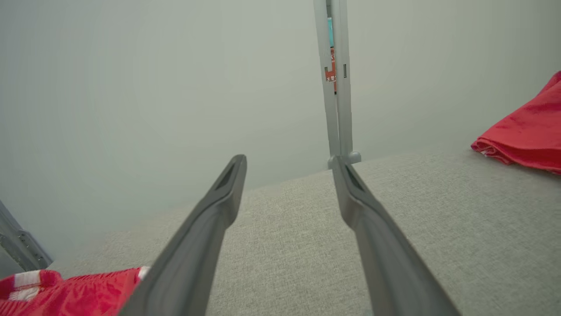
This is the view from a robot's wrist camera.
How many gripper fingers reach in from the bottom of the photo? Two gripper fingers reach in from the bottom.
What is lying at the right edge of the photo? It is a piece of bright red fabric.
What's the spatial distance between point x=72, y=292 and point x=167, y=125, in centimeters? approx. 45.1 centimetres
camera to point x=456, y=74 distance pls
In centimeters, please. approx. 63.1 centimetres
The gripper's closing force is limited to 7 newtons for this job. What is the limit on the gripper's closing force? The closing force is limited to 7 newtons.
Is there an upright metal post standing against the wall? Yes, there is.
